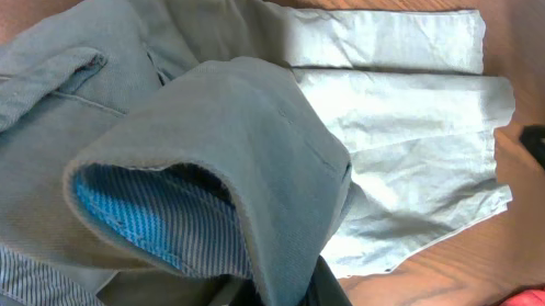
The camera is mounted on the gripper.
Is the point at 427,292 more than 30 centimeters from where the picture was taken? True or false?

true

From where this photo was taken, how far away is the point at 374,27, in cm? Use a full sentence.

The camera is separated from the point at 374,27 by 35.5 centimeters.

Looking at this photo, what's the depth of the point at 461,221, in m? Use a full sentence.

The depth of the point at 461,221 is 0.413 meters.

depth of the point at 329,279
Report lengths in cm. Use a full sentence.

The depth of the point at 329,279 is 7.9 centimeters.

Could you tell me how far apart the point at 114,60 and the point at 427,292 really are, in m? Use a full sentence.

The distance separating the point at 114,60 and the point at 427,292 is roughly 0.432 meters.

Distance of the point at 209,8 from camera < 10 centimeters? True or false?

false

